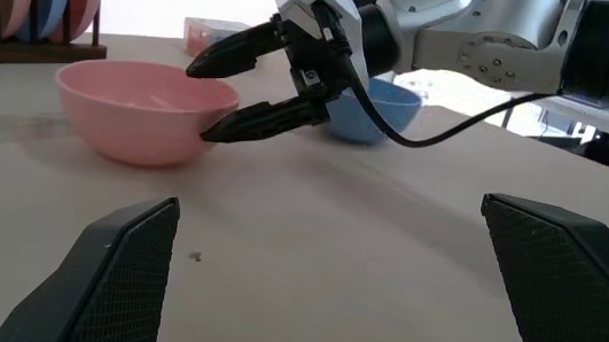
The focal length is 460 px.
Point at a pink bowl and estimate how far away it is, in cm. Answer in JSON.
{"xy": [126, 124], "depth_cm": 29.2}
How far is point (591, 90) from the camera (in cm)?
28.3
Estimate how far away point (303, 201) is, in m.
0.332
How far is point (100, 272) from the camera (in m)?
0.067
